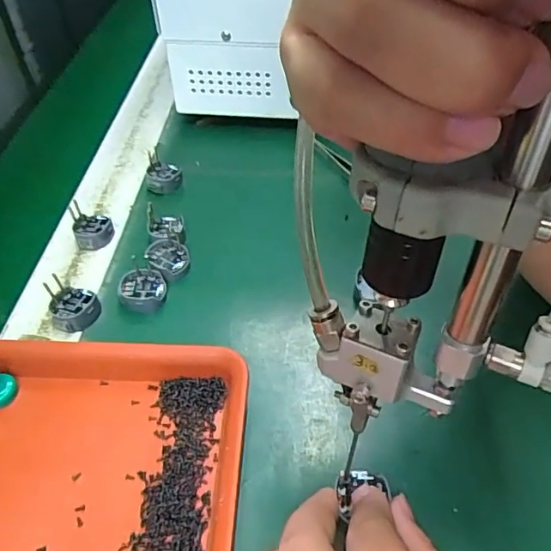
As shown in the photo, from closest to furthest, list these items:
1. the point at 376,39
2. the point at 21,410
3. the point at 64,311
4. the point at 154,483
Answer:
the point at 376,39
the point at 154,483
the point at 21,410
the point at 64,311

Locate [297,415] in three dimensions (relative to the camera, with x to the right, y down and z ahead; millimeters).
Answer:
(11, 74, 270)

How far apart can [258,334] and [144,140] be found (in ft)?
0.781

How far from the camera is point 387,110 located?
0.370ft

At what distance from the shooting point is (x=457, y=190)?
0.126m

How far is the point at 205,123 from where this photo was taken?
0.455 metres

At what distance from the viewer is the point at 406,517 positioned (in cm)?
21.6

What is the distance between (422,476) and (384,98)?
196 millimetres

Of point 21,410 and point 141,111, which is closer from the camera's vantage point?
point 21,410

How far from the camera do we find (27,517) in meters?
0.234

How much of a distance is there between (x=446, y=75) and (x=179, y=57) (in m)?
0.360

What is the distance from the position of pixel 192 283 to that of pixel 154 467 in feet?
0.400

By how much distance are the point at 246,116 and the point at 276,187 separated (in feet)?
0.281

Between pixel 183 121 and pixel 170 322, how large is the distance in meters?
0.218

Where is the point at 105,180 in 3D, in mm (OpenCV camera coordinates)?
(-136, -76, 411)

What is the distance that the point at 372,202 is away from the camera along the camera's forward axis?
13.5cm

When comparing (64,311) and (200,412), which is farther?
(64,311)

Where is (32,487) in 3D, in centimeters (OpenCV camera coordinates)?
(-11.5, 10.0, 24.3)

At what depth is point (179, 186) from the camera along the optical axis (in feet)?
1.313

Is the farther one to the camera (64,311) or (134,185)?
(134,185)

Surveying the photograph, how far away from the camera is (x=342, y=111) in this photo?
0.121 metres

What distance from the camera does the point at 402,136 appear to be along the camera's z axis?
0.378 feet

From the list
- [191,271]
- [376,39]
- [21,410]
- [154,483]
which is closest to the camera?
[376,39]
